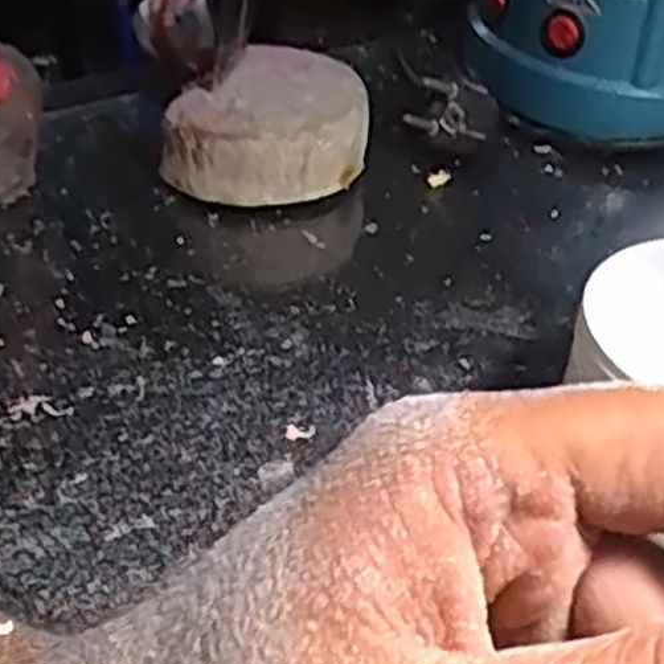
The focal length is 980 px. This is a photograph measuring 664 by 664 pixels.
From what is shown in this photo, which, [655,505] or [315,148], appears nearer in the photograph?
[655,505]

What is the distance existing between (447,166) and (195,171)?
118 millimetres

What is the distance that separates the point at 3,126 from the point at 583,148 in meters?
0.262

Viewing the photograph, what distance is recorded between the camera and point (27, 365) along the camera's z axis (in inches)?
13.83

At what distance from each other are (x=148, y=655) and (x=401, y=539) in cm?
4.2

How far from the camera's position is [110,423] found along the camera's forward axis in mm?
331

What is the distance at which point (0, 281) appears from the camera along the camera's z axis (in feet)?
1.285

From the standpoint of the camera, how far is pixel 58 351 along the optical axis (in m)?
0.360

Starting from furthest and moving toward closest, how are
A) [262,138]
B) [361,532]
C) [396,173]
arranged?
[396,173], [262,138], [361,532]

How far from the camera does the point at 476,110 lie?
45.9cm

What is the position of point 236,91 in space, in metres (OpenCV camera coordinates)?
(-0.040, -0.101, 0.430)

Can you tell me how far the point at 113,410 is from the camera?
1.105ft

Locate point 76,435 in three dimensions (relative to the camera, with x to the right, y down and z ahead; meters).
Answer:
(-0.084, 0.035, 0.326)

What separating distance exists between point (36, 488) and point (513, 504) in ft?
0.693

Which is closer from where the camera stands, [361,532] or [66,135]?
[361,532]

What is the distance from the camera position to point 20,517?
0.298m

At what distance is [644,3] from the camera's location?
44.5 centimetres

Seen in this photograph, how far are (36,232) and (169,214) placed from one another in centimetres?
5.7

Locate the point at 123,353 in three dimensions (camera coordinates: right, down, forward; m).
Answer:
(-0.075, 0.008, 0.358)

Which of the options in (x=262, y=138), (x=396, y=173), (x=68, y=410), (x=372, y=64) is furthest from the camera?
(x=372, y=64)

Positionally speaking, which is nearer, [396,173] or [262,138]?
[262,138]

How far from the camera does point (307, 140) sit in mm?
416

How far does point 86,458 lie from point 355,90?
207mm
